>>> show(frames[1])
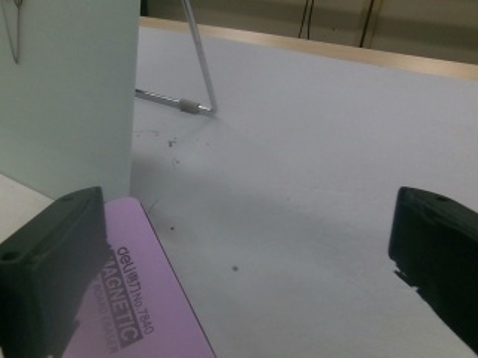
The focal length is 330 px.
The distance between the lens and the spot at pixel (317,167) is 24.0 centimetres.
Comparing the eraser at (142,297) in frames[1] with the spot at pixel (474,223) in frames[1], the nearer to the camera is the spot at pixel (474,223) in frames[1].
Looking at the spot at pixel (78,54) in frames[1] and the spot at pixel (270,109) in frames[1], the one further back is the spot at pixel (270,109) in frames[1].
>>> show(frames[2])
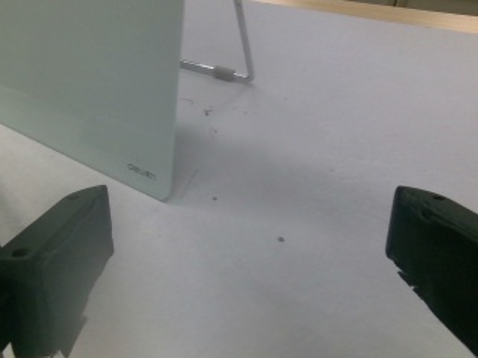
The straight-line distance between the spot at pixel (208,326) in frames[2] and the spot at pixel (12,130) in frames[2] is 22.3 centimetres.
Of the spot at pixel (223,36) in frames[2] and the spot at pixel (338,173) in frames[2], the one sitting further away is the spot at pixel (223,36) in frames[2].
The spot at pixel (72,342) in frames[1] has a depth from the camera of 11.9 centimetres.
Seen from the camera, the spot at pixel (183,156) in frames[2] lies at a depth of 22.3 centimetres.
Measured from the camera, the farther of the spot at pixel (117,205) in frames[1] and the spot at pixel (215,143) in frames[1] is the spot at pixel (215,143) in frames[1].
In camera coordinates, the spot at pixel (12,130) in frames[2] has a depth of 24.8 centimetres.
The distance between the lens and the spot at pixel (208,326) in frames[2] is 14.6 centimetres.
